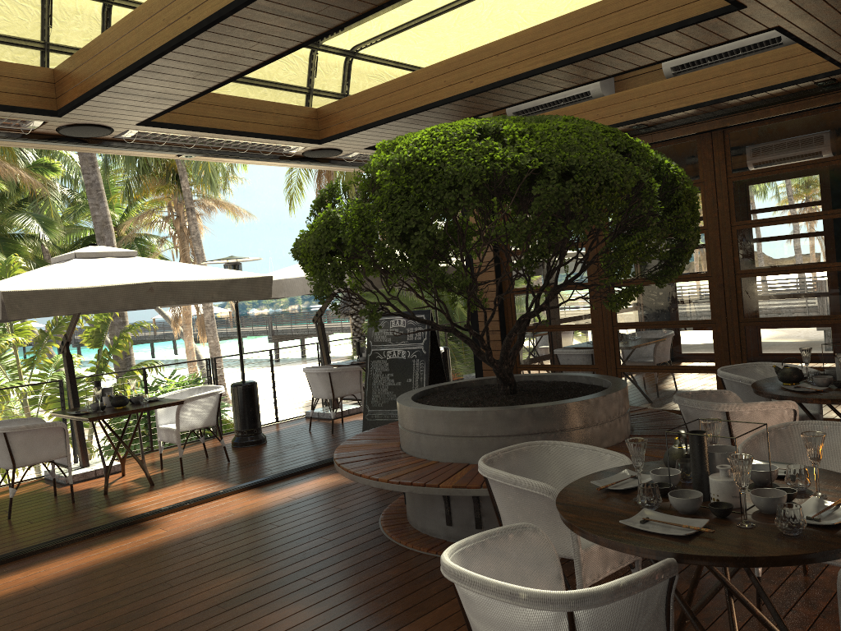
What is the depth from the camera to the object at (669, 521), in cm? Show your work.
Opposite edges: (620, 521), (708, 521)
Real span across the line of sight ≈ 29.2 cm
Apparent span = 708 − 620 = 88 px
Focal length ≈ 730 px
Depth = focal length × real span ÷ apparent span = 730 × 29.2 ÷ 88 = 242.2 cm
